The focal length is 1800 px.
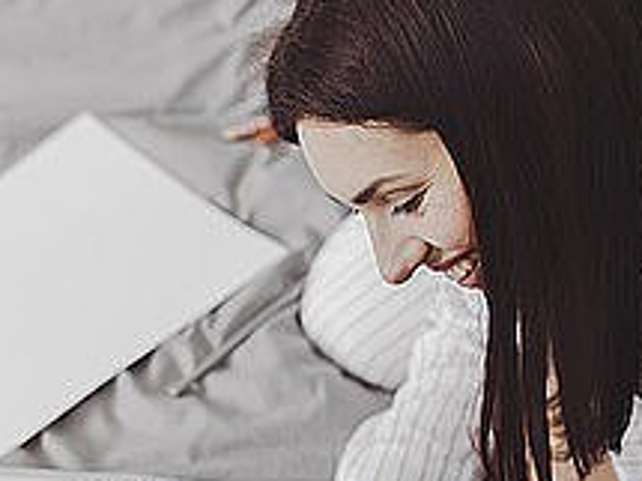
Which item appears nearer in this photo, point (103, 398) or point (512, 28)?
point (512, 28)

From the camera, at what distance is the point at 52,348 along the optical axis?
1339 mm

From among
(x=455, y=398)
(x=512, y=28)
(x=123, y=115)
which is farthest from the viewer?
(x=123, y=115)

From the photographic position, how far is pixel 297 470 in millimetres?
1286

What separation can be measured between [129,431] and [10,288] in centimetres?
17

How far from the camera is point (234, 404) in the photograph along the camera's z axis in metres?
1.32

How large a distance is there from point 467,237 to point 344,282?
0.91 ft

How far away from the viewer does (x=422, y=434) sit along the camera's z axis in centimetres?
124

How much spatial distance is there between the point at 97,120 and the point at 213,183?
0.38 ft

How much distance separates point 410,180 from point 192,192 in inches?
17.8

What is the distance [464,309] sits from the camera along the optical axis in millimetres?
1294

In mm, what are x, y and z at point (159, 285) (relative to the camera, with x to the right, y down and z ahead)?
(-124, 34, 1393)

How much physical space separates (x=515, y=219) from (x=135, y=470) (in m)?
0.36

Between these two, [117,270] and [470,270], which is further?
[117,270]

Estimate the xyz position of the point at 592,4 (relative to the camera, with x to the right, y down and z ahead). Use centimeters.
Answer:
(15, -13, 103)

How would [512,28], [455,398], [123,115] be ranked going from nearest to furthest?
[512,28] < [455,398] < [123,115]

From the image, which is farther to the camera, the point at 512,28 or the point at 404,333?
the point at 404,333

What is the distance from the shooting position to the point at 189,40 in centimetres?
157

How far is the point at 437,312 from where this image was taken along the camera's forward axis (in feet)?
4.32

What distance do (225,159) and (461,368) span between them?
32cm

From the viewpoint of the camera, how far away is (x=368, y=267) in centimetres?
133

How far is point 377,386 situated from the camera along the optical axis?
1.35 meters

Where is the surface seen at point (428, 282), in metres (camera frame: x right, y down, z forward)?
(0.08, 0.03, 1.34)
